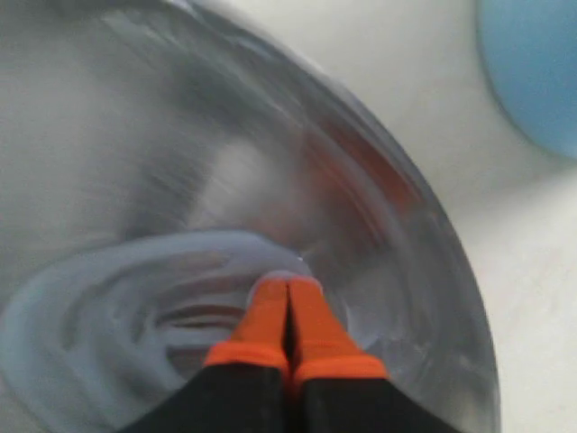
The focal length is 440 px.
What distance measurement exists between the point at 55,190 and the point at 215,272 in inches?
1.78

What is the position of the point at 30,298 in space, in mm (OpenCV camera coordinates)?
(-64, 25, 113)

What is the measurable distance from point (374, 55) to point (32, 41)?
88mm

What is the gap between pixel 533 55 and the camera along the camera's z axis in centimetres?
11.1

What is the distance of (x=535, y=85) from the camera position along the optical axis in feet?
0.38

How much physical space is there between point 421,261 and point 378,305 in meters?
0.02

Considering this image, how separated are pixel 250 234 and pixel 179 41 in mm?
53

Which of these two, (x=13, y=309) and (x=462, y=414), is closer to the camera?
(x=13, y=309)

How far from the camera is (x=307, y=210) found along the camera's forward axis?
4.95 inches

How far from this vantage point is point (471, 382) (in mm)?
145

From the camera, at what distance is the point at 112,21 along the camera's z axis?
0.11m

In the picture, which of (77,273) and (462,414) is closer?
(77,273)

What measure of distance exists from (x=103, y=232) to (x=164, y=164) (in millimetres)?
23

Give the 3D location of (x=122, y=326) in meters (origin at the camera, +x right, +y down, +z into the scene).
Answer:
(-0.044, 0.034, 0.118)

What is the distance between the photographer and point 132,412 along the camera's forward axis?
0.12m

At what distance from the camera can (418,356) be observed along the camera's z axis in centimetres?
13.8

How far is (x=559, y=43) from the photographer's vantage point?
103 mm

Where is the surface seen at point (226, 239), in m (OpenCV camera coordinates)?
(-0.016, 0.012, 0.122)

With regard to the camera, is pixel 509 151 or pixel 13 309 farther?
pixel 509 151

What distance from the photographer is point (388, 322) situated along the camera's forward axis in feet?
0.44

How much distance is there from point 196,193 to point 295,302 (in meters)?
0.04
